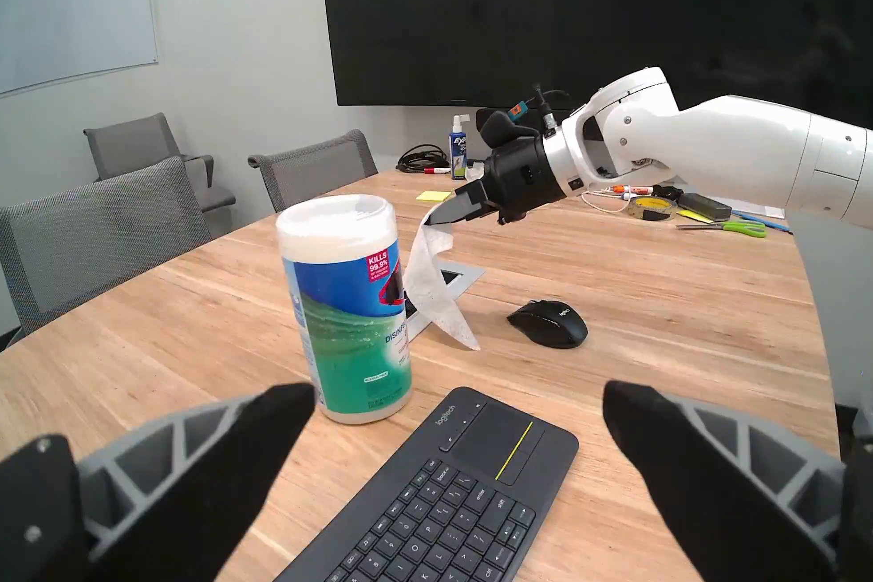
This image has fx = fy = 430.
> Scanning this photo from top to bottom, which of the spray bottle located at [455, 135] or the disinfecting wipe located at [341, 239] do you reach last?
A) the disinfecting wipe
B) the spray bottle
A
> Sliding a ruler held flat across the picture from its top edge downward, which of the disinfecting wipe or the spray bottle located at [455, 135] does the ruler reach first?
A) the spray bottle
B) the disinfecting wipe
A
